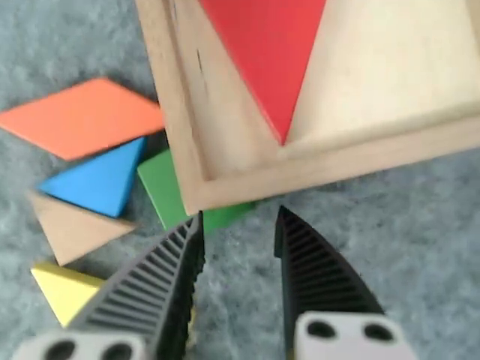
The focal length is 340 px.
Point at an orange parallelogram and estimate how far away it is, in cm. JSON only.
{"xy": [82, 117], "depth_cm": 13.2}
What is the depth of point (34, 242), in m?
0.15
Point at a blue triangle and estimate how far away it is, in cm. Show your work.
Pixel: (97, 182)
Edge pixels: (90, 159), (116, 216)
Size in the image = sqrt((116 - 90)^2 + (216 - 159)^2) = 63 px
True size: about 2.5 cm
Depth = focal length * true size / size in the image = 340 * 2.5 / 63 = 13.5 cm
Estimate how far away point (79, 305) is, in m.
0.14
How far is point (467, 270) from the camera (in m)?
0.14
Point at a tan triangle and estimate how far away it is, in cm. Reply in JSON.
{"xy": [71, 225], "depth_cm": 13.9}
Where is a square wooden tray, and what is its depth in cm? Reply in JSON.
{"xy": [337, 161], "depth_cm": 11.8}
